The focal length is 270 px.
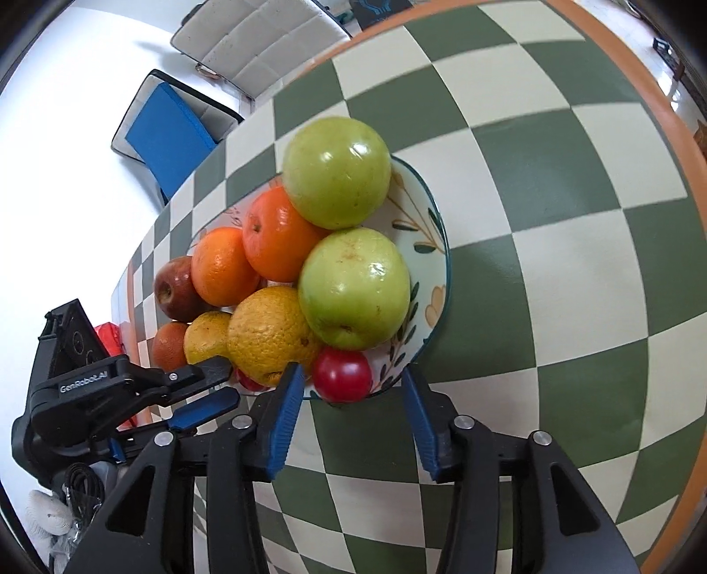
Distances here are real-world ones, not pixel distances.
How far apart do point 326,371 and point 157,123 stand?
3.285 ft

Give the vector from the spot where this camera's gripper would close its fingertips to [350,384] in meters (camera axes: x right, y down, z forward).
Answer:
(-0.001, 0.005, 0.000)

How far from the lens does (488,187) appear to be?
0.444 ft

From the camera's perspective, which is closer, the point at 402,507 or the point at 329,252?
the point at 329,252

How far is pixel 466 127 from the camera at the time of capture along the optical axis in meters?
0.138

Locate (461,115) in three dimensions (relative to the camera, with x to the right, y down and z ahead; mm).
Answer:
(73, -122, 139)

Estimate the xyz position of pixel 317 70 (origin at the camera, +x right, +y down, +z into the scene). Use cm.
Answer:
(-3.4, -23.2, 20.1)

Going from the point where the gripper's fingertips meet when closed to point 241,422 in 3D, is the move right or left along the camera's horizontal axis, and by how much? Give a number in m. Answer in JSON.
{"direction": "left", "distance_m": 0.036}

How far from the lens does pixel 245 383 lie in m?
0.178

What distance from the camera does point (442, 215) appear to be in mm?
150

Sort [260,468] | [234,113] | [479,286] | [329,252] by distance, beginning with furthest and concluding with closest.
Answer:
[234,113]
[479,286]
[329,252]
[260,468]

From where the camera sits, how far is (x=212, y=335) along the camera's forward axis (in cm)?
18.3

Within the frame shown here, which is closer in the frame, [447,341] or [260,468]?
[260,468]

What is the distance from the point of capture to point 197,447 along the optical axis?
0.068 m

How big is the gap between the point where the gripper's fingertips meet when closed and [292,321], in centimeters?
4.1

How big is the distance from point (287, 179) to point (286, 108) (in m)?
0.174

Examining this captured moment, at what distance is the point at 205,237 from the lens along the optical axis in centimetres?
18.5

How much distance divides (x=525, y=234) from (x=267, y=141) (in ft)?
0.788

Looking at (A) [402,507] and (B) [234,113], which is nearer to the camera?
(A) [402,507]

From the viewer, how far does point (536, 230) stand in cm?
12.2

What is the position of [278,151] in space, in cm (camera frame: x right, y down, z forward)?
(-6.7, -13.8, 22.0)

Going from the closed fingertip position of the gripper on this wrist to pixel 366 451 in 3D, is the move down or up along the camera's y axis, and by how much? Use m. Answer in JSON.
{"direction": "down", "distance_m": 0.073}

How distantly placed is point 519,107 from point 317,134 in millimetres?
135

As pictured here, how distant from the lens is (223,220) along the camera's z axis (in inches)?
8.63

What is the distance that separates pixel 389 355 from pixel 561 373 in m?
0.101

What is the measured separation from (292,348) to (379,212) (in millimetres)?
94

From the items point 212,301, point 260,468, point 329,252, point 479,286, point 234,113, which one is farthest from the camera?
point 234,113
